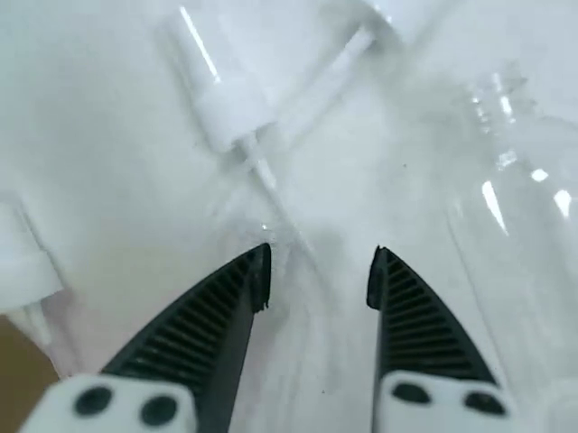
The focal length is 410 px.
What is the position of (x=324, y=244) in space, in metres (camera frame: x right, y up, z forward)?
(0.011, -0.011, 0.165)

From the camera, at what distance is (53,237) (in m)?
0.172

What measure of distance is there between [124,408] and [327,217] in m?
0.107

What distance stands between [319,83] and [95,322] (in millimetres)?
139

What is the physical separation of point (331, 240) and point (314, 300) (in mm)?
27

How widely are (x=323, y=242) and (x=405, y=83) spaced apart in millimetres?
68

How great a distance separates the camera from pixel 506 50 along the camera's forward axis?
0.474 feet

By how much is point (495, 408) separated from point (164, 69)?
148mm

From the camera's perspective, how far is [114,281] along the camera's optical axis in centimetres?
17.4

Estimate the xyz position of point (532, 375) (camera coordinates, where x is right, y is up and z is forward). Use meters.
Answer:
(0.095, -0.065, 0.166)

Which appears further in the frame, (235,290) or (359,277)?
(359,277)

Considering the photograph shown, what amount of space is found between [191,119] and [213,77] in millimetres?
21

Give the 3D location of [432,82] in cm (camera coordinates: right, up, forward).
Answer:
(4.9, 4.9, 14.9)

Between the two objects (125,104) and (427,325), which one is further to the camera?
(125,104)

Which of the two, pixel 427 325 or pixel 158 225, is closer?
pixel 427 325

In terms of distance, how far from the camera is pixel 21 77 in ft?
0.518

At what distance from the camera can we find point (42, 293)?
0.548ft

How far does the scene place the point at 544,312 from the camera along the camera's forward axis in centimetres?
16.0

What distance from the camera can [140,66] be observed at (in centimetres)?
15.4

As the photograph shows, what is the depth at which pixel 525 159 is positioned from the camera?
0.493ft

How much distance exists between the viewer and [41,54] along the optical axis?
156 millimetres
